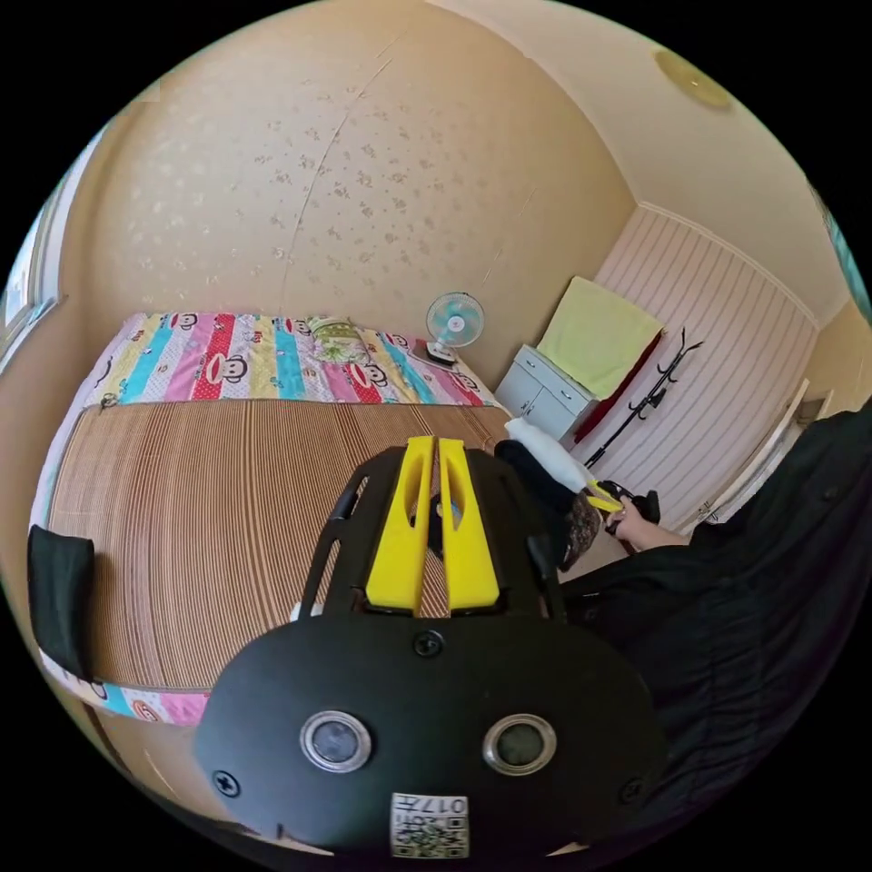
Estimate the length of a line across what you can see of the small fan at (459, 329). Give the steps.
True size ≈ 39.2 cm
Edges: (427, 328), (481, 330)
Apparent size = sqrt((481 - 427)^2 + (330 - 328)^2) = 54 px
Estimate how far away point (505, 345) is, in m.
2.633
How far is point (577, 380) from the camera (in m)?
2.437
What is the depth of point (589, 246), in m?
2.010
